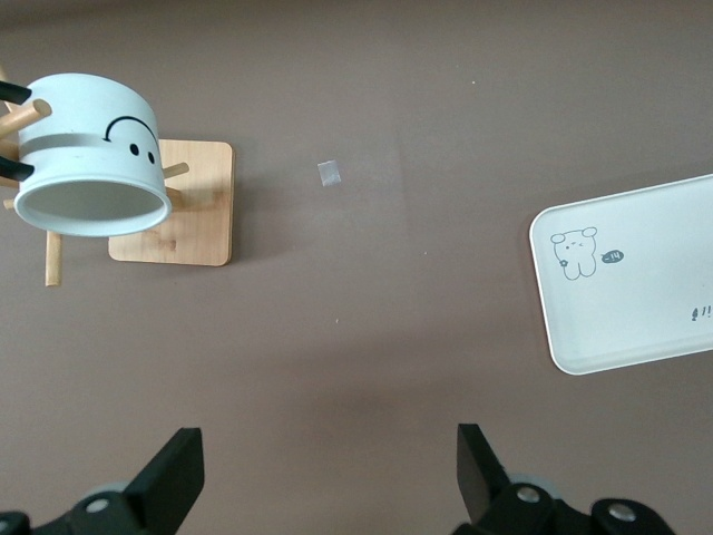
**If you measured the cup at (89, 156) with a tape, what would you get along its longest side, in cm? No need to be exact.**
12 centimetres

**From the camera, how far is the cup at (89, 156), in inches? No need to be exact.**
11 inches

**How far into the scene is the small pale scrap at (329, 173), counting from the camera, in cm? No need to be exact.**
56 centimetres

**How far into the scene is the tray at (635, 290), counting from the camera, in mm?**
549 millimetres

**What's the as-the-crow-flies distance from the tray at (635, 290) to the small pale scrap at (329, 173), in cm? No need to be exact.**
42 centimetres

